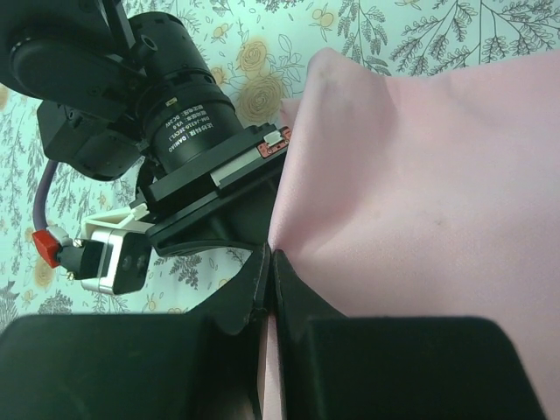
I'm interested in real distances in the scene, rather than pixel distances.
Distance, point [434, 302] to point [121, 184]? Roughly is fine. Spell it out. two hundred ninety-nine millimetres
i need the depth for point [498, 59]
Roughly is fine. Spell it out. two hundred two millimetres
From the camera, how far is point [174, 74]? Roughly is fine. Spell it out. two hundred one millimetres
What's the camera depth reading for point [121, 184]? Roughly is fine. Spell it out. three hundred forty-five millimetres
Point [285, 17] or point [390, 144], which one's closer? point [390, 144]
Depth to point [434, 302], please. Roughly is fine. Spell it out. one hundred eighty-five millimetres
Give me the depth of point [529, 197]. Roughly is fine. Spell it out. one hundred seventy-eight millimetres
